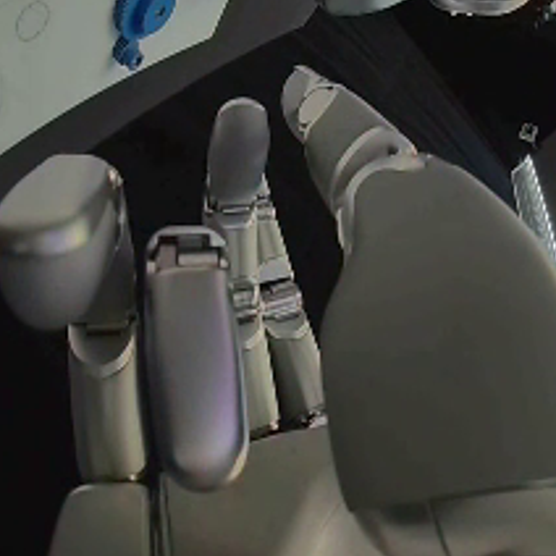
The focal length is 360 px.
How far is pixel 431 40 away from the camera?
6.889 feet

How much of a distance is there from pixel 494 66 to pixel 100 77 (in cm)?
273.0

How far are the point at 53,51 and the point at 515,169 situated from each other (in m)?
3.064

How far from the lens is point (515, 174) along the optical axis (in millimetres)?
2364

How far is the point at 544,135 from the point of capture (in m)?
2.186

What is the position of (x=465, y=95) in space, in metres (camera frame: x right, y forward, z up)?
(1.385, 2.248, 1.080)

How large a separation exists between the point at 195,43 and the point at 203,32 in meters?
0.014

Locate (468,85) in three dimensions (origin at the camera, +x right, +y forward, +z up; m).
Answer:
(1.390, 2.202, 1.132)

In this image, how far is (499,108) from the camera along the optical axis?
2212 mm

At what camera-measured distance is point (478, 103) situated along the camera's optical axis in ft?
7.362

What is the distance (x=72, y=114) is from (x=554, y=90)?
303.1 cm

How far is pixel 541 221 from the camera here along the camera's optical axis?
1912 mm

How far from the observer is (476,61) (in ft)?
6.905

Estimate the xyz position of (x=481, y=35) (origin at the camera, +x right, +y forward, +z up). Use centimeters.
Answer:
(143.0, 200.5, 138.3)

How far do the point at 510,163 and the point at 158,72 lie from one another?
2.885 meters

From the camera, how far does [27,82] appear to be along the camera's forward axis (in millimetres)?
204

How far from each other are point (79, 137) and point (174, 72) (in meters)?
0.154

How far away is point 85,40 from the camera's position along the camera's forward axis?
227 mm
